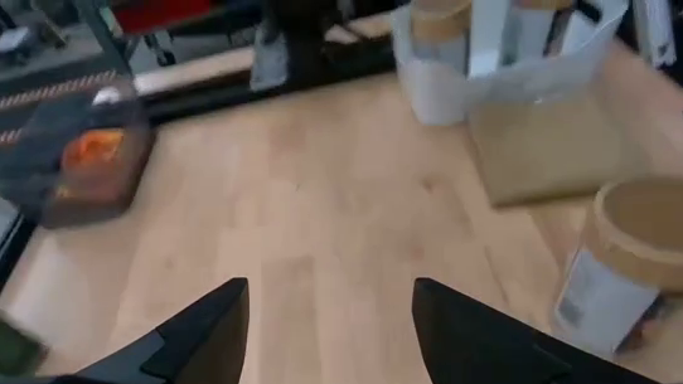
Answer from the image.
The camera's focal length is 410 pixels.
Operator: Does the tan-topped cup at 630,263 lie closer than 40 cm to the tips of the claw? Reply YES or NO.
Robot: YES.
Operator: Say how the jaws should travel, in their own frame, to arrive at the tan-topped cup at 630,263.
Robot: 15.2 cm right, 2.6 cm down, 8.1 cm forward.
